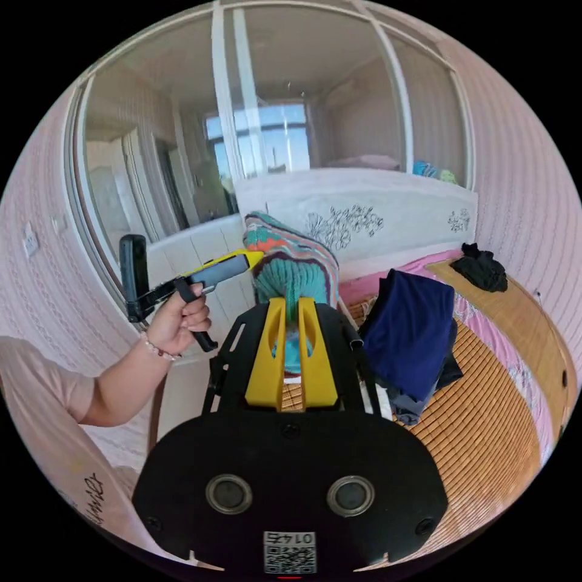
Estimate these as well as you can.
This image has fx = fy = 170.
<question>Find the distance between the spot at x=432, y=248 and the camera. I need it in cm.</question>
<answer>80.5 cm</answer>
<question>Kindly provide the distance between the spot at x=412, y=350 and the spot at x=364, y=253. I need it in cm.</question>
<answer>58.0 cm</answer>
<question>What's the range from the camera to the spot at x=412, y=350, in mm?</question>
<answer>331 mm</answer>
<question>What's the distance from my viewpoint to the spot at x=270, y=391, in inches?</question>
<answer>2.4 in</answer>
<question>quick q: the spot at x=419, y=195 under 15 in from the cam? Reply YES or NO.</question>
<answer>NO</answer>
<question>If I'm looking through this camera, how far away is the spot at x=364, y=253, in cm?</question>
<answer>79.1 cm</answer>
